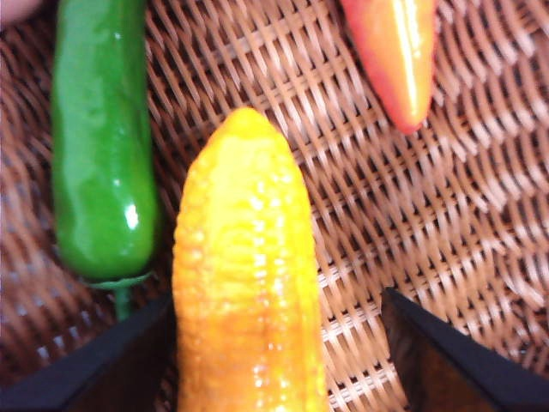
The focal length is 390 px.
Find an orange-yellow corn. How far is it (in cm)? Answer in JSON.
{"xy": [249, 283], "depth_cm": 9.4}
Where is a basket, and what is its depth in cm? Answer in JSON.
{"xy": [386, 215], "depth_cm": 14.6}
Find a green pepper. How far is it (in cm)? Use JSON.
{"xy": [99, 146], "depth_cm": 11.3}
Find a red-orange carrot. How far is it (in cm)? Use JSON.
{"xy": [396, 51], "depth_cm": 12.4}
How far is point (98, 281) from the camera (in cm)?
11.9
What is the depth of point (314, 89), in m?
0.143
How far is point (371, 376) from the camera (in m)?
0.147
